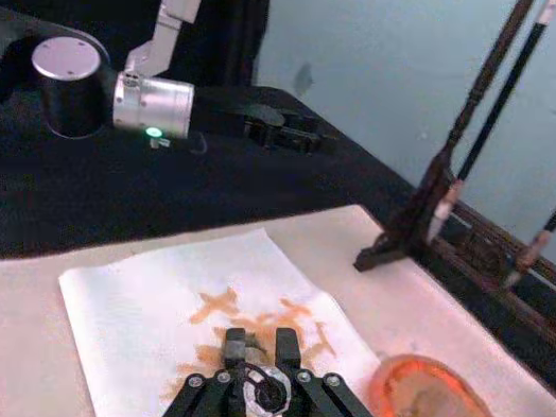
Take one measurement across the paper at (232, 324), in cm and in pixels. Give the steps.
Physical size ≈ 22.6 cm
Endpoints: (83, 367), (331, 297)
Size in the image = √((331 - 83)² + (367 - 297)²) = 258 px
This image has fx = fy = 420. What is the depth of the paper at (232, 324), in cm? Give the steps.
Distance from the camera = focal length × physical size / size in the image = 420 × 22.6 / 258 = 36.8 cm
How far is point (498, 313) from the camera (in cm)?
43.2
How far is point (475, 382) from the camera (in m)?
0.36
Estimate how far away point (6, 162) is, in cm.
55.0
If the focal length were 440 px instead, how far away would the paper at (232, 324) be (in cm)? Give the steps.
Distance from the camera = focal length × physical size / size in the image = 440 × 22.6 / 258 = 38.5 cm
